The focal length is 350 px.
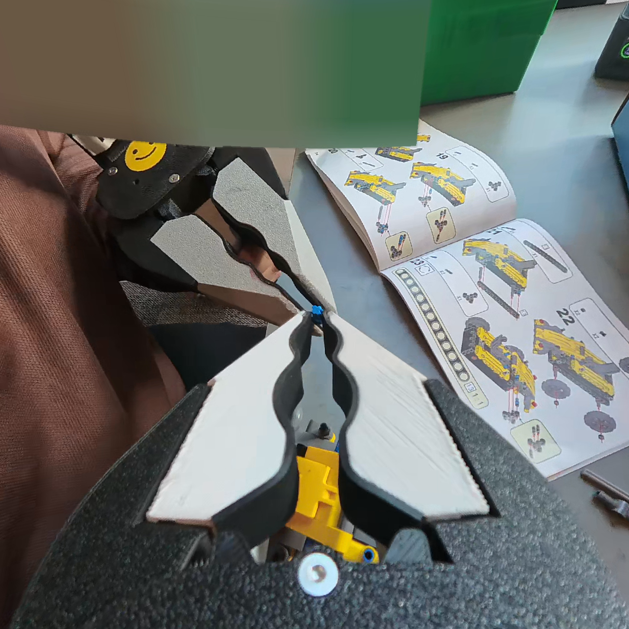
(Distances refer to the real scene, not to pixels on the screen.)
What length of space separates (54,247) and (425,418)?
21.1 centimetres

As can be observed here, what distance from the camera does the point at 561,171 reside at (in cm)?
32.7

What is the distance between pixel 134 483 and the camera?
0.066 metres

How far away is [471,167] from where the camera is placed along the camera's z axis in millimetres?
308

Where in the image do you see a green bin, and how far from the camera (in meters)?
[490,26], 0.348 meters

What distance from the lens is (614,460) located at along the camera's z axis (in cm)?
19.0

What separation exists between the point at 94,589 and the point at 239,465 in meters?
0.029

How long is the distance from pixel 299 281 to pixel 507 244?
0.198 meters

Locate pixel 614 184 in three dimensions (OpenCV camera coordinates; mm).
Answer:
(260, -108, 309)

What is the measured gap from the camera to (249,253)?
8.55 inches

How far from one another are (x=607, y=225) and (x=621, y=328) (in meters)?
0.101

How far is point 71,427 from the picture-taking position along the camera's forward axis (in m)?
0.165

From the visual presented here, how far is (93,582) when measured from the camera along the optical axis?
50 millimetres

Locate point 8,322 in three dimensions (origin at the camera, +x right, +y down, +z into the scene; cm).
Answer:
(-13.2, 0.5, 15.4)

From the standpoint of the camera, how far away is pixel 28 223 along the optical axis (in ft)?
0.599

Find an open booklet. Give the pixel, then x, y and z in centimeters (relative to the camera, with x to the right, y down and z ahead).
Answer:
(490,323), at (12.5, 0.9, 24.4)
